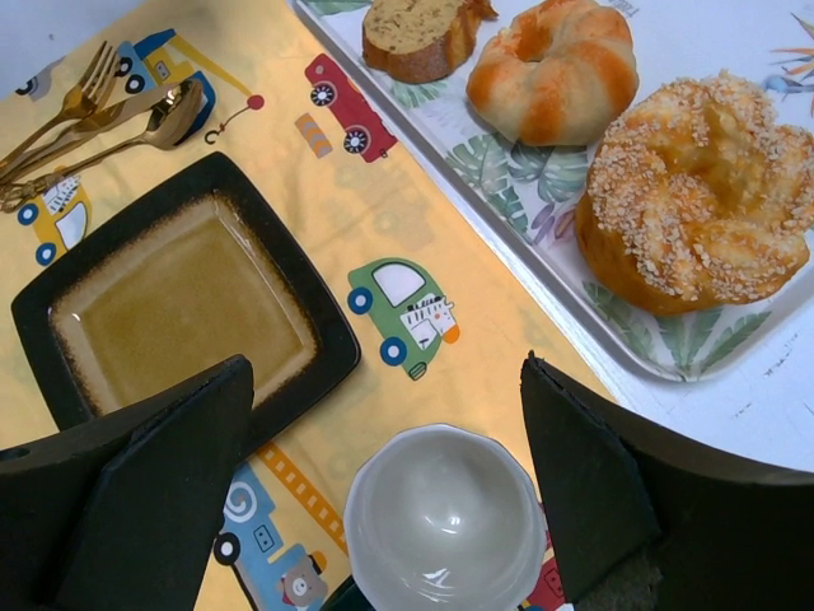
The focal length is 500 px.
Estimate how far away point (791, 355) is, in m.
0.30
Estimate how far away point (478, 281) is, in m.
0.34
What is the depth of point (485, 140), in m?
0.36
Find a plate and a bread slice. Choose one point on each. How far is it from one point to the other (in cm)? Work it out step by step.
Plate: at (196, 279), depth ≈ 35.7 cm
Bread slice: at (416, 41), depth ≈ 35.3 cm
Offset across the image ≈ 23.2 cm
Depth offset = 35.7 - 35.3 = 0.4 cm
Straight-line distance = √(offset across the image² + depth offset²) = √(23.2² + 0.4²) = 23.2 cm
